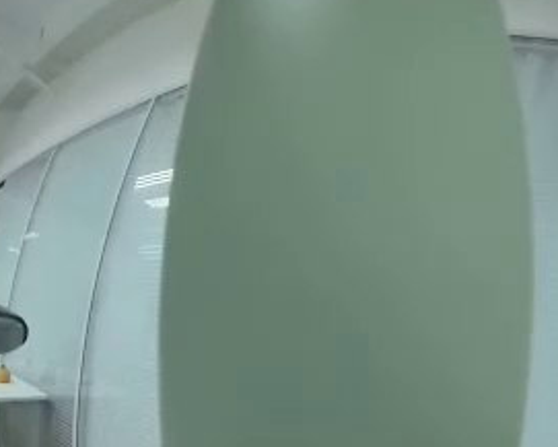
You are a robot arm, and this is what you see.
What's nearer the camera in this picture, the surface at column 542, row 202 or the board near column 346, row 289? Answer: board near column 346, row 289
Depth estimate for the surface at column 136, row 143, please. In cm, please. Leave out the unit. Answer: 156.6
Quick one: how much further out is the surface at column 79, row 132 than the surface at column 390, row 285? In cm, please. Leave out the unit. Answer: 199.2
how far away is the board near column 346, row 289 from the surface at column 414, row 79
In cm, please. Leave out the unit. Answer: 4.5
